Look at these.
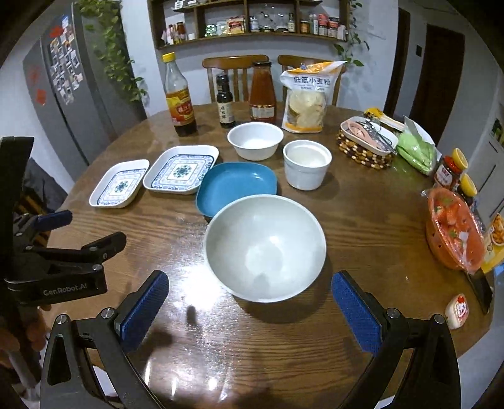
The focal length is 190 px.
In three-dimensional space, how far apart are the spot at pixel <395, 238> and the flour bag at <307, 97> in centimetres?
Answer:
37 cm.
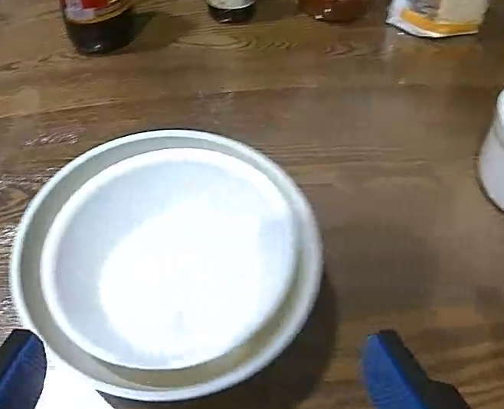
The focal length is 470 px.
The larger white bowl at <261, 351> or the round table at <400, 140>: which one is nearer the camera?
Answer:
The larger white bowl.
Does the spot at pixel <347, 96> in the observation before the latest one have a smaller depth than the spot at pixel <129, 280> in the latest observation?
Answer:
Nope.
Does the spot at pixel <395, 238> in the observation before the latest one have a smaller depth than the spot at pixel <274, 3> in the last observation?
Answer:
Yep.
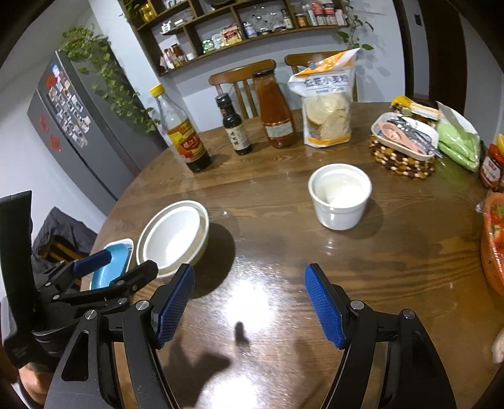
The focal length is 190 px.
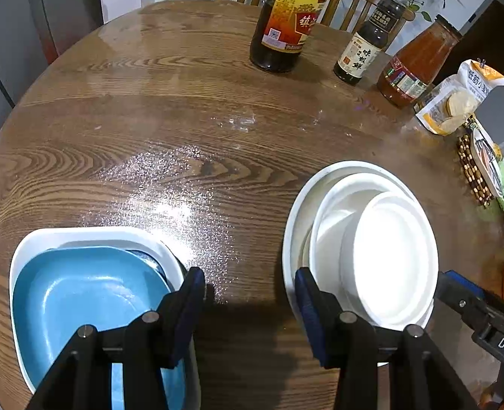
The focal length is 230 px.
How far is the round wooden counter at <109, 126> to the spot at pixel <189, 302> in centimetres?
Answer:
19 cm.
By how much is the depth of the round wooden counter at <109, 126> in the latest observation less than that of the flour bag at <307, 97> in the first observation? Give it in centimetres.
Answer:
21 cm.
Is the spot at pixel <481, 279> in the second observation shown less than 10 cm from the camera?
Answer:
Nope.
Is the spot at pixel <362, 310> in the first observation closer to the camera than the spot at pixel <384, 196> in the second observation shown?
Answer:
Yep.
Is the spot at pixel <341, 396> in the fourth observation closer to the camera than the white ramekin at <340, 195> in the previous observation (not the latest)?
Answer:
Yep.
